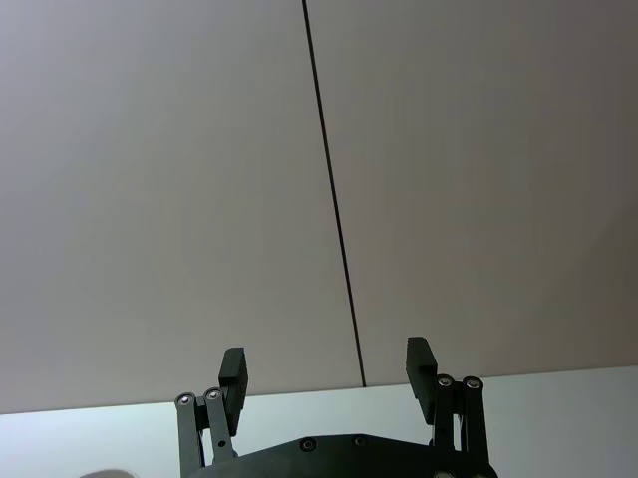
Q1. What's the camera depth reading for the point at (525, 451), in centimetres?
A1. About 40.7 cm.

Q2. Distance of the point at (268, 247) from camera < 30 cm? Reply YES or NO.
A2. NO.

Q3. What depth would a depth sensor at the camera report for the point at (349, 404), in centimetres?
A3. About 52.0 cm.

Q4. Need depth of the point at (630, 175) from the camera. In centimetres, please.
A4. About 43.3 cm.

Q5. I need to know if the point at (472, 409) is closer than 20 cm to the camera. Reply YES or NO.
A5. YES.

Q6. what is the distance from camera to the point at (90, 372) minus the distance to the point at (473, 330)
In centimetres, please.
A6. About 9.4 cm.

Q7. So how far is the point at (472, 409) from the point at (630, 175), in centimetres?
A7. About 43.5 cm.

